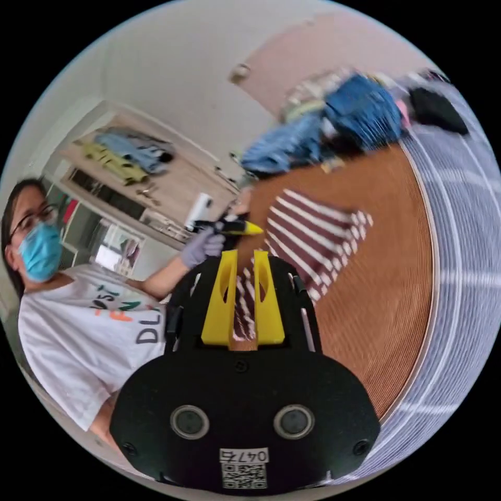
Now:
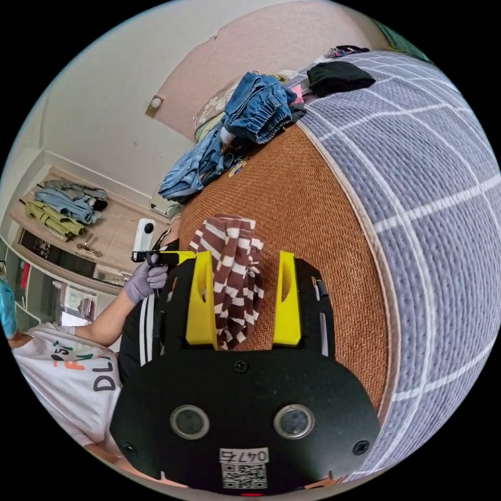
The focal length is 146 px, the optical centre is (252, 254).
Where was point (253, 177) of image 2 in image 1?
[351, 182]
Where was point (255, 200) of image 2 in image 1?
[350, 205]
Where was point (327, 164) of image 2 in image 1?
[422, 204]
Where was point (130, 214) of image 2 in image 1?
[194, 172]
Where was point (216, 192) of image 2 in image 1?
[305, 182]
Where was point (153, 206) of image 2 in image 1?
[217, 169]
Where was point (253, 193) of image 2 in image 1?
[349, 198]
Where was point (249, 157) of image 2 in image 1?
[348, 160]
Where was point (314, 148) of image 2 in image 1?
[414, 182]
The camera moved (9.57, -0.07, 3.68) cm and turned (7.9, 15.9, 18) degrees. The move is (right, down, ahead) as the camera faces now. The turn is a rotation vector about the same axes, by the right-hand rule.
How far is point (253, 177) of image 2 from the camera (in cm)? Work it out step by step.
In image 1: (351, 182)
Lens distortion: too large to triangulate
Estimated depth ≈ 33.7 cm
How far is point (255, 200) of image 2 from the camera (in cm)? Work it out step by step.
In image 1: (350, 205)
Lens distortion: too large to triangulate
Estimated depth ≈ 31.3 cm
